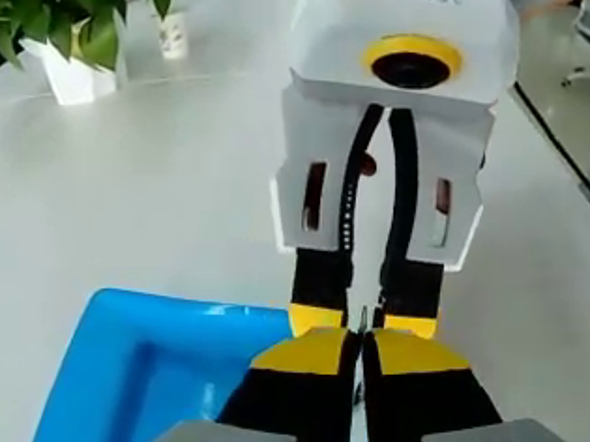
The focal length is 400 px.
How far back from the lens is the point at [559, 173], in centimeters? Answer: Approximately 31.5 cm
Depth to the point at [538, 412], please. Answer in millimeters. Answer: Approximately 173 mm
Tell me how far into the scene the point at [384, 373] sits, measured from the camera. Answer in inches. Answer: Approximately 3.4 in
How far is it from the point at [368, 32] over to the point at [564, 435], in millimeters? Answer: Approximately 224 mm
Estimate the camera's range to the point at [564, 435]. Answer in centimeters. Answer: Approximately 15.8 cm
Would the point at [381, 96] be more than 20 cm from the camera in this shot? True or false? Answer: False
